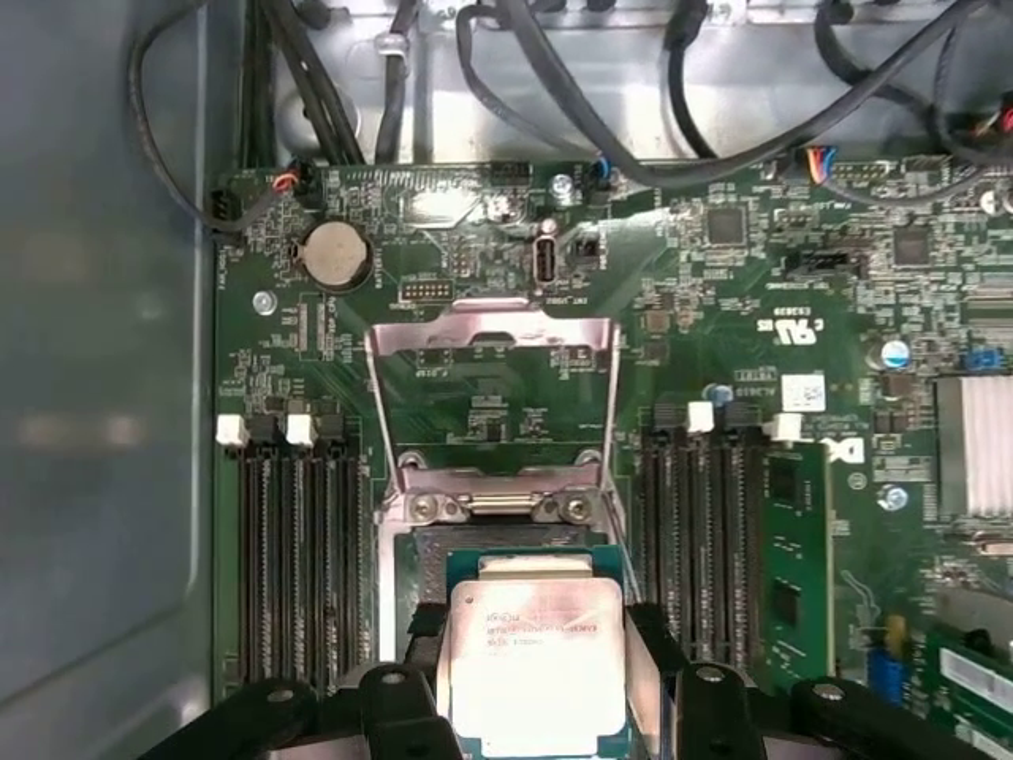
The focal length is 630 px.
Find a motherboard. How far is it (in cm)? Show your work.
Pixel: (722, 380)
Edges: (217, 421), (1000, 454)
Span in pixels = sqrt((1000 - 217)^2 + (454 - 421)^2) = 784 px
Physical span ≈ 22.6 cm
Distance = focal length * physical span / span in pixels = 630 * 22.6 / 784 = 18.2 cm
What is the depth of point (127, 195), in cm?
15.9
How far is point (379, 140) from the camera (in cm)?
21.5
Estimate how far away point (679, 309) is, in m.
0.20
